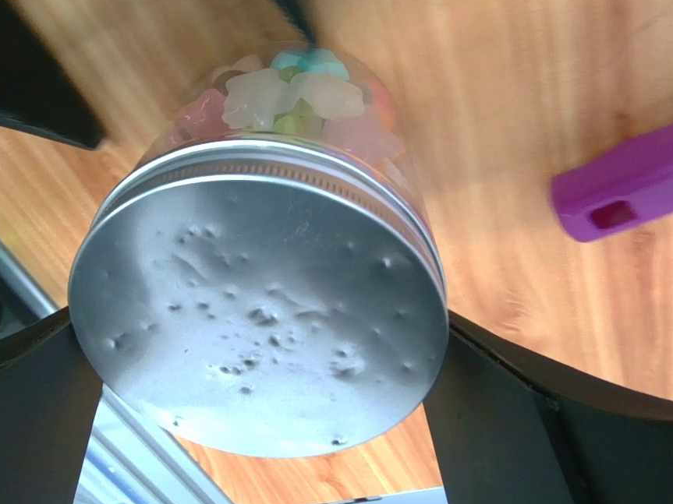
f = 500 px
> Let's figure out how wide the lid is. (in inches)
3.1 inches
